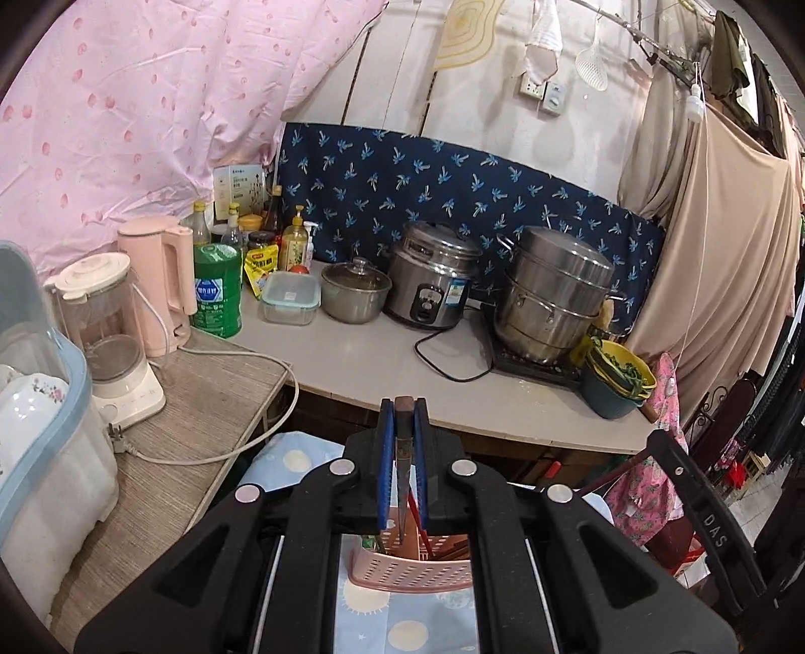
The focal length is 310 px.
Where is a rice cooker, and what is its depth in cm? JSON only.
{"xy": [434, 262], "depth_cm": 77.1}
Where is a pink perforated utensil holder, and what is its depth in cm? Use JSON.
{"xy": [376, 571], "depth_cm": 26.5}
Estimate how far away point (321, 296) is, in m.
0.805
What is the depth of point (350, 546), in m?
0.347
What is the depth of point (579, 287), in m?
0.647
